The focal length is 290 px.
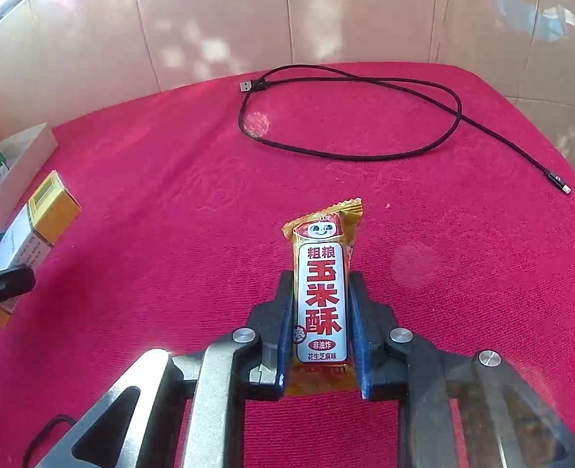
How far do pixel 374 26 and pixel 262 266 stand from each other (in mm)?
338

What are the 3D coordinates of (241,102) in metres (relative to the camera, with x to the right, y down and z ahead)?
(-0.053, -0.143, 0.299)

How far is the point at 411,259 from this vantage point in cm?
15.5

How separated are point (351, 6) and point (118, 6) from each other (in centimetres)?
31.5

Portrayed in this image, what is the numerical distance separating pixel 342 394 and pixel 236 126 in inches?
9.50

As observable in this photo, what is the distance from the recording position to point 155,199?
21.9 centimetres

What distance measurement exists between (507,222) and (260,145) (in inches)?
7.92

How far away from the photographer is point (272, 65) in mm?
350

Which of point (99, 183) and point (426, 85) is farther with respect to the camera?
point (426, 85)

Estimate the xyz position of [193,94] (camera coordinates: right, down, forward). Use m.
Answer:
(-0.125, -0.173, 0.334)

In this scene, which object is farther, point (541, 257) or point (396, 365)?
point (541, 257)

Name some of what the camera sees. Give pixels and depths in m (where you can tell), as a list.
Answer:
- black USB cable (352, 117)
- orange snack bar (323, 290): 0.105 m

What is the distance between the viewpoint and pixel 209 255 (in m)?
0.178

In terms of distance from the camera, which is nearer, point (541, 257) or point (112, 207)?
point (541, 257)

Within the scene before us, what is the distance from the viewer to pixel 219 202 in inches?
8.10

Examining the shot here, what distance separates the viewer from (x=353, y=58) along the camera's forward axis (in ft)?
1.111

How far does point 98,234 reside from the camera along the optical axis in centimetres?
20.4

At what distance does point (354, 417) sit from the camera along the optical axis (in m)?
0.111
